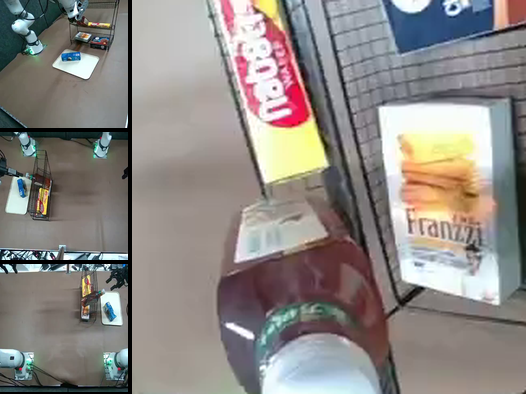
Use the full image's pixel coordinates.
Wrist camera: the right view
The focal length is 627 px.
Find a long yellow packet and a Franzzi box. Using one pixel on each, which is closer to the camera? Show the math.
Long yellow packet: pixel (252, 5), depth: about 31.0 cm
Franzzi box: pixel (447, 199), depth: about 48.3 cm
Depths: 31.0 < 48.3
Closer to the camera: long yellow packet
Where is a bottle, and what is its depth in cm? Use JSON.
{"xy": [299, 306], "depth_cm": 25.3}
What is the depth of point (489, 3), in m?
0.393
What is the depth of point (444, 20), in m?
0.421
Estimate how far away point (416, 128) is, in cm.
48.0
